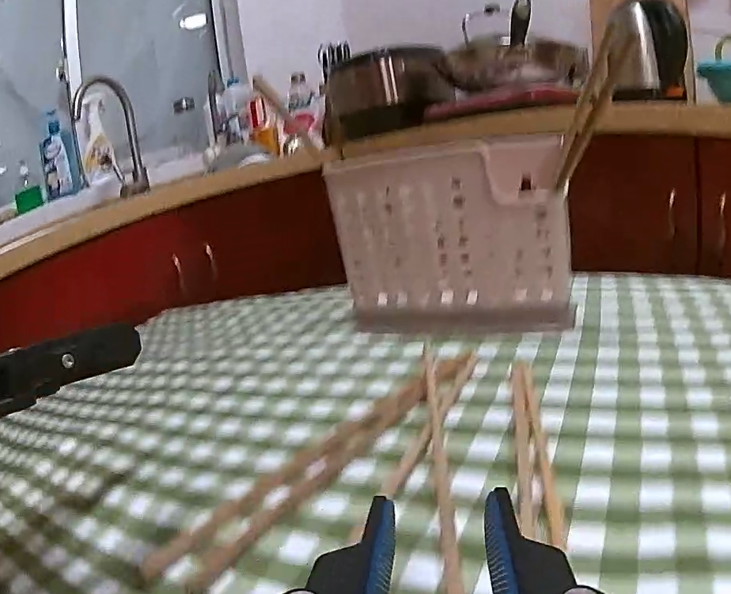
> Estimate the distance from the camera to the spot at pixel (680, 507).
about 15.4cm
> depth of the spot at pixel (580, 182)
about 65.8cm
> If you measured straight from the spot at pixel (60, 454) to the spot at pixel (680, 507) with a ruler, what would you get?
about 42.0cm
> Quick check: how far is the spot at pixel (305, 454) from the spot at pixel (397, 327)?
about 17.0cm
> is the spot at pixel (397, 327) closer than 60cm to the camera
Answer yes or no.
yes
